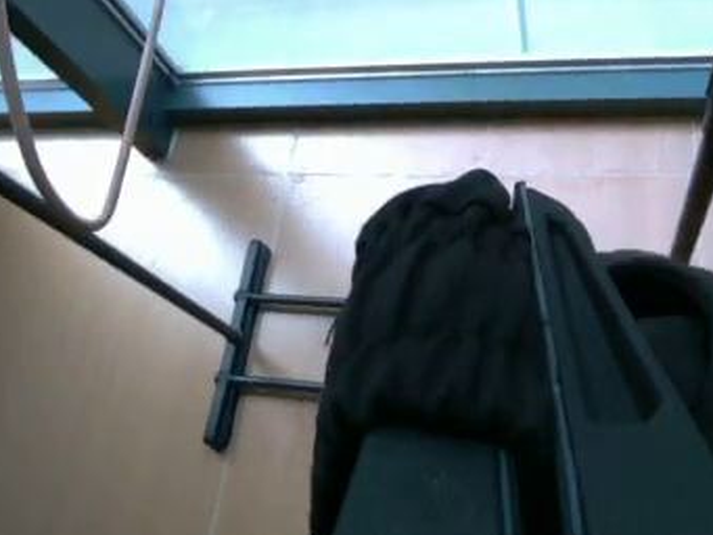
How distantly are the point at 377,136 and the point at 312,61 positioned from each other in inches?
8.93

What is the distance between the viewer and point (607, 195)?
1235 millimetres

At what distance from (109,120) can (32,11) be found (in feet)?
0.96

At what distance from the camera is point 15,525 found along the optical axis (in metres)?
1.36

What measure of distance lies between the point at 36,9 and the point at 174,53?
0.35 meters

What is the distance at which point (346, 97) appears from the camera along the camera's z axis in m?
1.44

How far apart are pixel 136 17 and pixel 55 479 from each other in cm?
92.3

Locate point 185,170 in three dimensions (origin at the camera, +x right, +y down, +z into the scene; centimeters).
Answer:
(-37.4, -21.7, 156.6)

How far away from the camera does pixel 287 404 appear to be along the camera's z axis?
50.43 inches

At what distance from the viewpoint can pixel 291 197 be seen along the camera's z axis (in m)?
1.45

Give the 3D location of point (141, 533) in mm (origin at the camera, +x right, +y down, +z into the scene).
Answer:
(-374, 471, 1275)

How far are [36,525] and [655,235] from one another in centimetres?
125.5

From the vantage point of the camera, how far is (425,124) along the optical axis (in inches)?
55.95

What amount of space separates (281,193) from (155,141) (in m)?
0.32

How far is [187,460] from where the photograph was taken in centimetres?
129.9

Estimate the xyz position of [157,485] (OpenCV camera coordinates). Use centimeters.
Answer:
(-35.3, 39.5, 130.0)

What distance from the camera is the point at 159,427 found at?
1343 mm

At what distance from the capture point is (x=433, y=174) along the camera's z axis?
1.37 m
